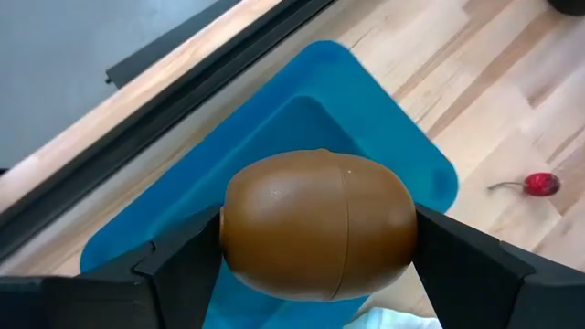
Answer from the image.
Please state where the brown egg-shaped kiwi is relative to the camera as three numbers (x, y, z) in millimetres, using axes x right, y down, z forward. [7, 16, 81]
